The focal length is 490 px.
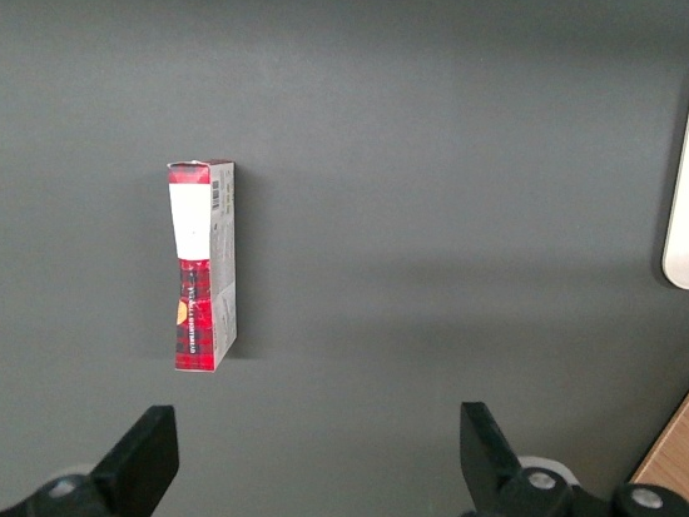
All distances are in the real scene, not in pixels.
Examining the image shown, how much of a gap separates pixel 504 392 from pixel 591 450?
143 millimetres

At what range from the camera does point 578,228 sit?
21.44 inches

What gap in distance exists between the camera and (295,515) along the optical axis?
0.63 metres

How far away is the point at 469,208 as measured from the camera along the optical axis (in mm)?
540

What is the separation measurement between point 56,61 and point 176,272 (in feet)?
0.83

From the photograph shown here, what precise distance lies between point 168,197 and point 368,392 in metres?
0.33

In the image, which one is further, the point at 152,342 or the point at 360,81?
the point at 152,342

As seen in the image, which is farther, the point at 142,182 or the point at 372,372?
the point at 372,372

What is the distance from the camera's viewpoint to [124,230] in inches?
21.58

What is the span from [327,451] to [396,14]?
0.51 m

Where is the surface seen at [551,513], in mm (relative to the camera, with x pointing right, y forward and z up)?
(37, 87, -46)

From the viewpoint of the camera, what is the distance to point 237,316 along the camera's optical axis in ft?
1.87

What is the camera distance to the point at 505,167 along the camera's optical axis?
52.9cm

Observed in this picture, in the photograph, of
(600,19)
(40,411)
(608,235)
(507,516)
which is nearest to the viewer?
(507,516)

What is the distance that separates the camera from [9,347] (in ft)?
1.90

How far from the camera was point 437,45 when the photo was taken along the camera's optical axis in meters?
0.50

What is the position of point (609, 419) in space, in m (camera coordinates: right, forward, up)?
(0.330, 0.598, -0.201)

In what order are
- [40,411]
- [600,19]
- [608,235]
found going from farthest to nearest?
1. [40,411]
2. [608,235]
3. [600,19]

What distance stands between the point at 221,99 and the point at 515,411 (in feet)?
1.65

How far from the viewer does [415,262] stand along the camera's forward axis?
55.4 centimetres

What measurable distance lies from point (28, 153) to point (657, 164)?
2.268ft

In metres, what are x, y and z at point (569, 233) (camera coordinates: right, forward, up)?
(0.255, 0.546, 0.029)

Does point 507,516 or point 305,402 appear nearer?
point 507,516
